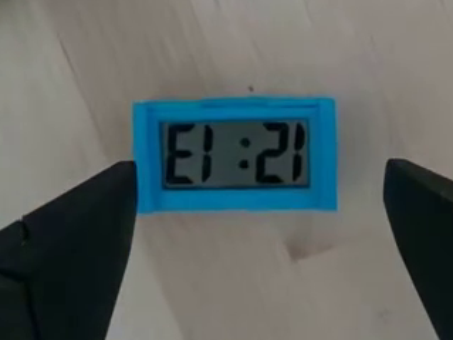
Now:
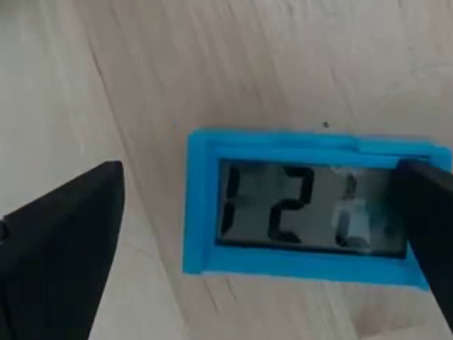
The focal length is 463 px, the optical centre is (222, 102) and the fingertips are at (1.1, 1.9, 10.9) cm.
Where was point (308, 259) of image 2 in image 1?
[236, 195]
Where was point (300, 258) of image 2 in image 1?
[230, 195]
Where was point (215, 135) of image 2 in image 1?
[156, 104]
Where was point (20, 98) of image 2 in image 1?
[5, 88]
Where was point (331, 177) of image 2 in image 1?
[251, 126]
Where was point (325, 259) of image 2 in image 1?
[249, 194]
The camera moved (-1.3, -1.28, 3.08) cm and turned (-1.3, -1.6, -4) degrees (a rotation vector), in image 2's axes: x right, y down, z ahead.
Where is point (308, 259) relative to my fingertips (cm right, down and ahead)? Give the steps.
Match in image 1: (236, 195)
Lens distortion: small
Corrected for the turn = (236, 195) rotated by (1.3, 1.6, 4) degrees = (243, 185)
Disparity in y = 185 - 259 = -74 px
Pixels from centre = 185 - 102 = 83 px
Depth = (focal length * move down - pixels from centre * move ahead) / disparity = (463 * (-1.28) - 83 * 3.08) / (-74) = (-592.64 - 255.64) / (-74) = -848.28 / (-74) = 11.5 cm
Right of the camera = (x - centre x) * depth / focal length = (308 - 222) * 11.5 / 463 = 2.1 cm
Down from the camera = (y - centre y) * depth / focal length = (259 - 102) * 11.5 / 463 = 3.9 cm
Offset = (right, down, depth) - fingertips = (2.1, 3.9, 11.5) - (1.1, 1.9, 10.9) = (1.0, 2.0, 0.6) cm
Would closing now pinch that exact spot? no
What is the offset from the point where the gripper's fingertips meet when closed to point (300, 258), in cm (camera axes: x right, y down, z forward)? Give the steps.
Match in image 1: (230, 195)
Lens distortion: small
Corrected for the turn = (230, 195) rotated by (1.3, 1.6, 4) degrees = (237, 185)
Disparity in y = 185 - 258 = -73 px
Pixels from centre = 185 - 102 = 83 px
Depth = (focal length * move down - pixels from centre * move ahead) / disparity = (463 * (-1.28) - 83 * 3.08) / (-73) = (-592.64 - 255.64) / (-73) = -848.28 / (-73) = 11.6 cm
Right of the camera = (x - centre x) * depth / focal length = (300 - 222) * 11.6 / 463 = 2.0 cm
Down from the camera = (y - centre y) * depth / focal length = (258 - 102) * 11.6 / 463 = 3.9 cm
Offset = (right, down, depth) - fingertips = (2.0, 3.9, 11.6) - (1.1, 1.9, 10.9) = (0.9, 2.0, 0.7) cm
Would closing now pinch that exact spot? no
